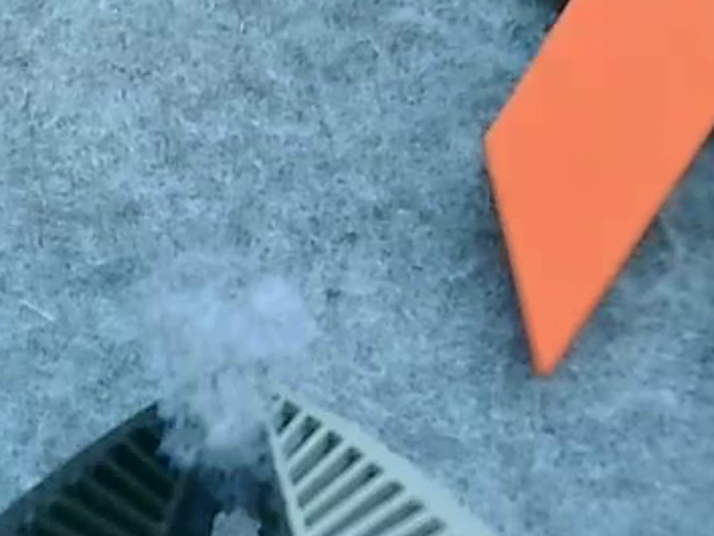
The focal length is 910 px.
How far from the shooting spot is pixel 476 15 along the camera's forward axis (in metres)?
0.135

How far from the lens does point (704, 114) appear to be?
0.384ft

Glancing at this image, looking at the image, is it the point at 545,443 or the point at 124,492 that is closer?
the point at 124,492

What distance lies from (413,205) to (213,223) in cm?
2.9

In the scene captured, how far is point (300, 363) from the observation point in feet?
0.416

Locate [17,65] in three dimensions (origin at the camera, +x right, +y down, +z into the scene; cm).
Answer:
(-5.1, -3.1, 13.4)

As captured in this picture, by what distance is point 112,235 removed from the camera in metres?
0.131

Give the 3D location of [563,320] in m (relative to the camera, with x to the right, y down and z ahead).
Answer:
(0.026, 0.007, 0.120)

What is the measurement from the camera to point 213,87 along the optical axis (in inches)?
5.26

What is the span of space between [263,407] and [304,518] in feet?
0.081

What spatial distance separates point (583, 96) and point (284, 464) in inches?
2.35

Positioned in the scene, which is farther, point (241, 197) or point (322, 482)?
point (241, 197)

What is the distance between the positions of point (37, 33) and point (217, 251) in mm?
44

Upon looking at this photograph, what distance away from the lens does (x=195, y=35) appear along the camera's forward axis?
13.5 cm

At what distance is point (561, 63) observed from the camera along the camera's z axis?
120 millimetres

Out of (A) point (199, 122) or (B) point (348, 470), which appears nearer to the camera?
(B) point (348, 470)

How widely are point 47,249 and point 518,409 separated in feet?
0.233

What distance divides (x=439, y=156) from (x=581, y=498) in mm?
51

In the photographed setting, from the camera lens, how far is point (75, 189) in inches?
5.19

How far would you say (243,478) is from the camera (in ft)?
0.367

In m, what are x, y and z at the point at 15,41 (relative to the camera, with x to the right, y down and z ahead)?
(-0.052, -0.034, 0.134)
